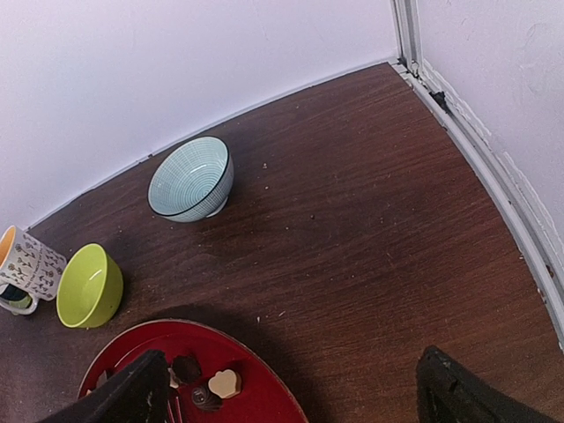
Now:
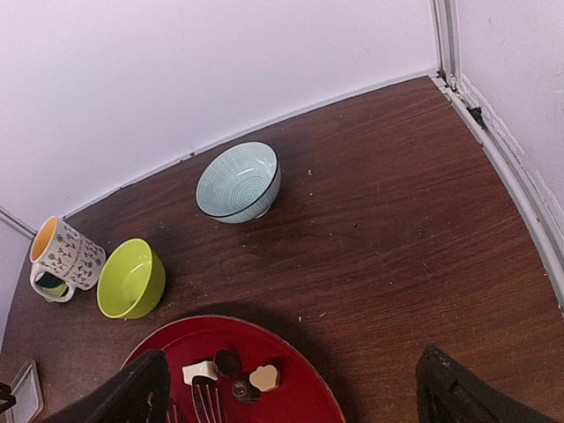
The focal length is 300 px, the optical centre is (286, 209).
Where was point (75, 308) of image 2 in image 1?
[40, 320]
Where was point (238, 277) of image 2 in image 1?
[194, 278]
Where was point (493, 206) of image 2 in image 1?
[459, 190]
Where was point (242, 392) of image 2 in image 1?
[202, 400]
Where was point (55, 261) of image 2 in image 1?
[16, 271]
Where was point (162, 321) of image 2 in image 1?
[122, 328]
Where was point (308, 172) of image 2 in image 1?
[264, 165]
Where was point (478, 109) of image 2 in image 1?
[442, 94]
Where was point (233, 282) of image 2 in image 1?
[190, 284]
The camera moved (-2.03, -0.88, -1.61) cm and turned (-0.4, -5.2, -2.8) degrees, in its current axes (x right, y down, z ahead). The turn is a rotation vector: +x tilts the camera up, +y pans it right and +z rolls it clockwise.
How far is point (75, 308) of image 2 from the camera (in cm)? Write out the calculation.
Match in image 1: (40, 320)
Lens distortion: too large to triangulate
Depth ≈ 43.0 cm
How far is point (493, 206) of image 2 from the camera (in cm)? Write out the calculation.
Match in image 1: (459, 190)
Lens distortion: too large to triangulate
Depth ≈ 26.1 cm
